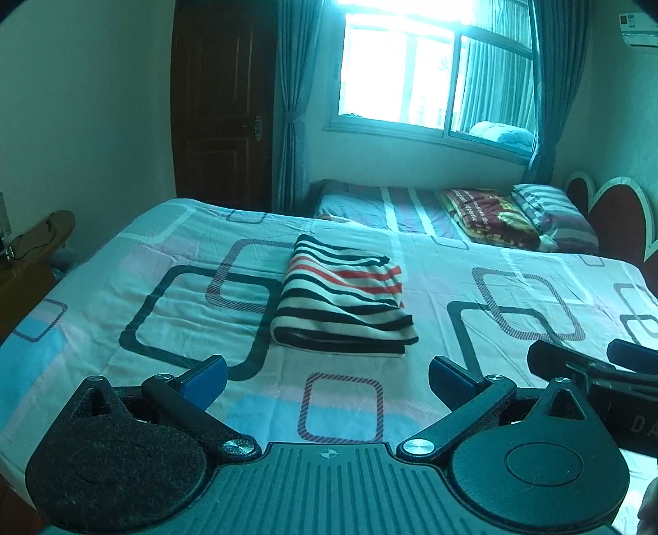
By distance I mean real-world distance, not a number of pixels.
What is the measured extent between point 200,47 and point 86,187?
1.25 metres

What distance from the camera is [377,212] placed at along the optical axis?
1686 millimetres

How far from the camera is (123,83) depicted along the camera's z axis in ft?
4.18

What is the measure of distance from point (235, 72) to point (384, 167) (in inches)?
49.93

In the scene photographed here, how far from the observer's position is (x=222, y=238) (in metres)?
0.69

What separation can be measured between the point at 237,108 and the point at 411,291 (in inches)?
75.77

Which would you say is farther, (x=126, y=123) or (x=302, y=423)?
(x=126, y=123)

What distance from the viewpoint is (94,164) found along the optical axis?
4.249 ft

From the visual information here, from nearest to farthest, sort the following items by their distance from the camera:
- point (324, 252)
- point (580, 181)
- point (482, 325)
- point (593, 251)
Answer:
point (482, 325) → point (324, 252) → point (593, 251) → point (580, 181)

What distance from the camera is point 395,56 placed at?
173.2 cm

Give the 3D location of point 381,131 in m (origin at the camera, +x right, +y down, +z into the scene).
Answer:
(0.342, -1.066, 1.902)

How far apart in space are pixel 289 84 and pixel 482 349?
1.86 m

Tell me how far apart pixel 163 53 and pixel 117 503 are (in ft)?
8.35

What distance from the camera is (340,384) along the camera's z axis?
1.364 ft

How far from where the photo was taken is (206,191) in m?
2.17

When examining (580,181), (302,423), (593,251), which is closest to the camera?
(302,423)

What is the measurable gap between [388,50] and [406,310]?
2.10 metres

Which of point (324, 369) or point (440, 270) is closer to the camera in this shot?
point (324, 369)

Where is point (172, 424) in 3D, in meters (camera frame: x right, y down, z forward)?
(-0.045, 0.039, 0.072)

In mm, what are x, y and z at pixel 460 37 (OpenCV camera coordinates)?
(920, -1784, 1504)

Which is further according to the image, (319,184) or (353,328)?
(319,184)

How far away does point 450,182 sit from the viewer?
204.7cm

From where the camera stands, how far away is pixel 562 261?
2.575 feet
